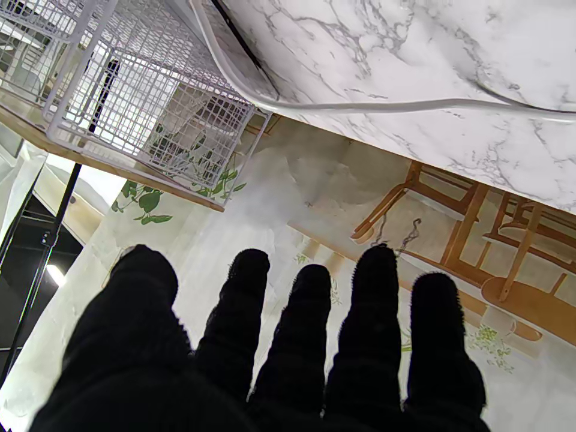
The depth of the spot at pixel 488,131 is 0.285 m.
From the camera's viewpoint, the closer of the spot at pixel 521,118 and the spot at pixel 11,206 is the spot at pixel 521,118.
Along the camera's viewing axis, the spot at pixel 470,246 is 0.602 m out.
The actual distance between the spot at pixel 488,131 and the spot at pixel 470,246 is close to 0.378 m.
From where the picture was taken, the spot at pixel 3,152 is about 1.404 m away.
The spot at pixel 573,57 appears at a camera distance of 0.178 m.
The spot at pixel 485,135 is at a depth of 0.296 m.
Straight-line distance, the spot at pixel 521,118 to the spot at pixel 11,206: 1.676 m.
